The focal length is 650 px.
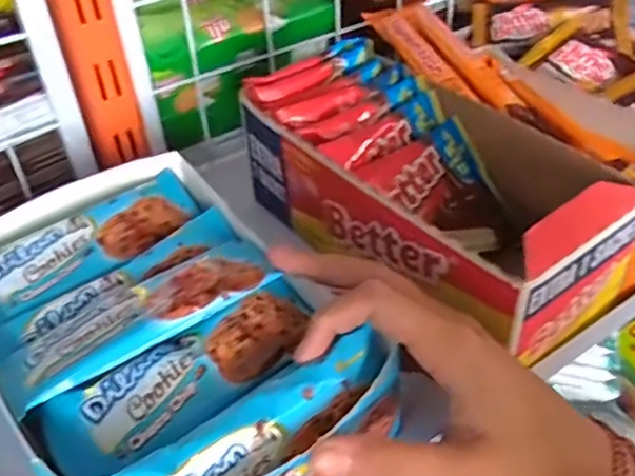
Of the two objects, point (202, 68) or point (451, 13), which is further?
point (451, 13)

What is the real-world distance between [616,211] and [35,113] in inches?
14.09

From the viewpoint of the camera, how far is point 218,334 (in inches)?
11.24

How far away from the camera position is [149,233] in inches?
13.66

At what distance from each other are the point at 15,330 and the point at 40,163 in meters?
0.181

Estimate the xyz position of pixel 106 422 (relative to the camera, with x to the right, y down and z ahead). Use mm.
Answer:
(-84, 74, 259)

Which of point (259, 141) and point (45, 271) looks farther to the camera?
point (259, 141)

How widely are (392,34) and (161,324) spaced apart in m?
0.312

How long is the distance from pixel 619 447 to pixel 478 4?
41.3 centimetres

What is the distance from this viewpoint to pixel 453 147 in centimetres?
40.2

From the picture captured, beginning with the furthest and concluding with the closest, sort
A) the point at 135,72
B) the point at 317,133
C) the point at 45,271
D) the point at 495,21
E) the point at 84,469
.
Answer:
1. the point at 495,21
2. the point at 135,72
3. the point at 317,133
4. the point at 45,271
5. the point at 84,469

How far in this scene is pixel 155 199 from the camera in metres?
0.363

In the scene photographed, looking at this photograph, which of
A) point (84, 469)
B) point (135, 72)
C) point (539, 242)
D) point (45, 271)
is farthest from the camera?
point (135, 72)

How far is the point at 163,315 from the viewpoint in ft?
0.919

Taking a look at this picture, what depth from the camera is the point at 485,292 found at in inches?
11.58

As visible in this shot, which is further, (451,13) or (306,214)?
(451,13)

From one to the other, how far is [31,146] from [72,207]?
0.367 feet

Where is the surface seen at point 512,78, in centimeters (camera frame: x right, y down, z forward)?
(14.4, -11.8, 47.3)

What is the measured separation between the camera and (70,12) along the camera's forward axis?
380 millimetres

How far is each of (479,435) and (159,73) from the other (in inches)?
13.13

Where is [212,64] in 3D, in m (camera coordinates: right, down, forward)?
(-0.077, -0.126, 0.474)

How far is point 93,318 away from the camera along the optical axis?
0.947 ft

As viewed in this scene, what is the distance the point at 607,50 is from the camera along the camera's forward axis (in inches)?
19.03
